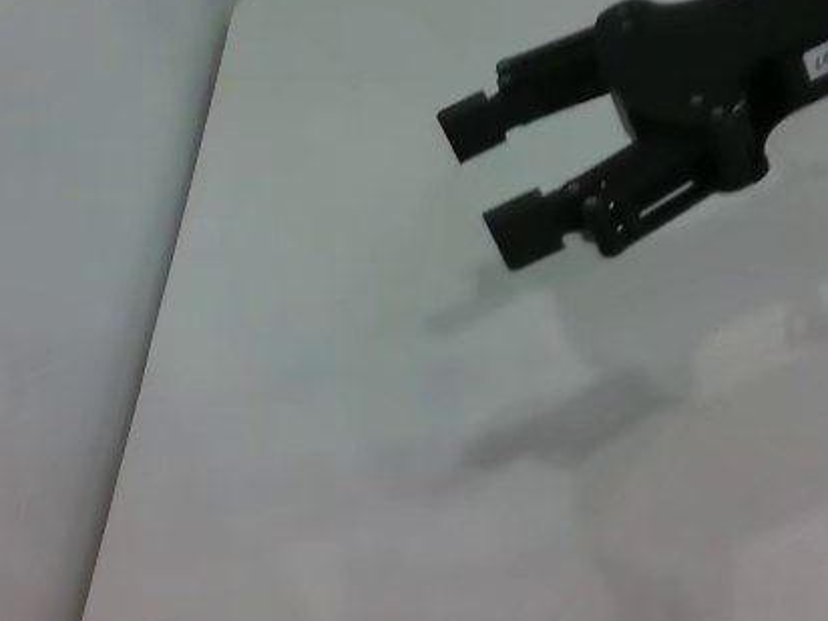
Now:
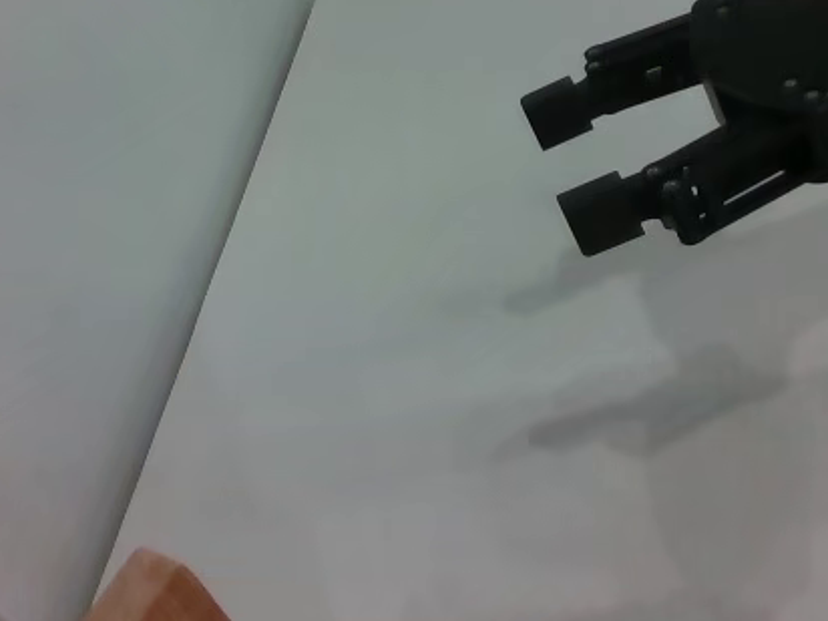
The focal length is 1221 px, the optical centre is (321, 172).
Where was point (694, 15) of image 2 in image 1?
[599, 29]
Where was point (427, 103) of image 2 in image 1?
[347, 120]
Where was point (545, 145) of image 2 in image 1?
[462, 158]
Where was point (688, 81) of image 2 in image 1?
[596, 91]
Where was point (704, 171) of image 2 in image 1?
[620, 186]
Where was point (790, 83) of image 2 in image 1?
[696, 99]
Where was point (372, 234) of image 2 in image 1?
[303, 253]
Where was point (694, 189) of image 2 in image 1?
[611, 203]
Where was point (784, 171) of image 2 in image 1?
[694, 181]
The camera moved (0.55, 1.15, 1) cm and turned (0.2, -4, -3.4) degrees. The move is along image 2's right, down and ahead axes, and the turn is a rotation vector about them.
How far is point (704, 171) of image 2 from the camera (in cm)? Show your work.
Match in image 1: (620, 186)
Lens distortion: small
Corrected for the turn = (620, 186) rotated by (-0.2, 4, 3.4) degrees = (711, 211)
Shift in y = 211 - 171 = 40 px
Pixels from centre = 211 - 172 = 39 px
Depth = (focal length * move down - pixels from centre * move ahead) / shift = (1221 * 1.15 - 39 * 1) / 40 = (1404.15 - 39) / 40 = 1365.15 / 40 = 34.1 cm
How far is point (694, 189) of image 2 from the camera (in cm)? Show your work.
Match in image 1: (611, 203)
Lens distortion: small
Corrected for the turn = (611, 203) rotated by (-0.2, 4, 3.4) degrees = (700, 228)
Shift in y = 228 - 189 = 39 px
Pixels from centre = 228 - 172 = 56 px
Depth = (focal length * move down - pixels from centre * move ahead) / shift = (1221 * 1.15 - 56 * 1) / 39 = (1404.15 - 56) / 39 = 1348.15 / 39 = 34.6 cm
